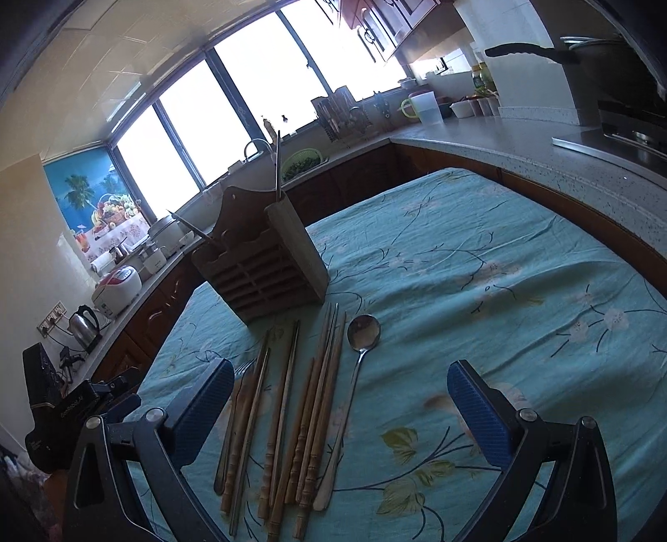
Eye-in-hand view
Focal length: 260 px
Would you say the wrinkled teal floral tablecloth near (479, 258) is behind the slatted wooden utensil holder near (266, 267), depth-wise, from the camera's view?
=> No.
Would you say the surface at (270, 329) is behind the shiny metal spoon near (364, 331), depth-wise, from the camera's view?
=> Yes.
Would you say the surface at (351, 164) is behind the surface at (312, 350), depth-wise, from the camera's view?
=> Yes.
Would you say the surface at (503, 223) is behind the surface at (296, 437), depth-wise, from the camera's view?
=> Yes.
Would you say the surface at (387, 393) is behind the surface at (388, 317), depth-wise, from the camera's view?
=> No.
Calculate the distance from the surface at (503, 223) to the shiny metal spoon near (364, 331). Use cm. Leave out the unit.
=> 23.0
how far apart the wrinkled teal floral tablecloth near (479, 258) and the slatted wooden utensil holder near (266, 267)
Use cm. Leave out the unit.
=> 25.3
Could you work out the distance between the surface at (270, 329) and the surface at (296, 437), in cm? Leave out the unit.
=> 17.8
